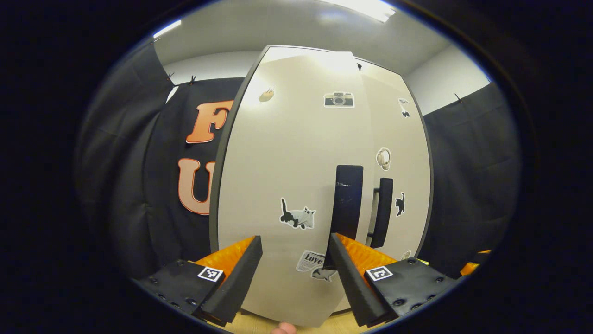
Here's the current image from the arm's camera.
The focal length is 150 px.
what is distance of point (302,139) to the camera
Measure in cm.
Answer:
about 23.9cm
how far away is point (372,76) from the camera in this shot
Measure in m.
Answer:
about 0.324m
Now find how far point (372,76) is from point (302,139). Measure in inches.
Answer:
about 14.3in
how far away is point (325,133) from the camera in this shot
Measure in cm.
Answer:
about 23.4cm
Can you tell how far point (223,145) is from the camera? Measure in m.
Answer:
about 0.263m
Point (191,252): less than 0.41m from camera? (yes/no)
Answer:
no
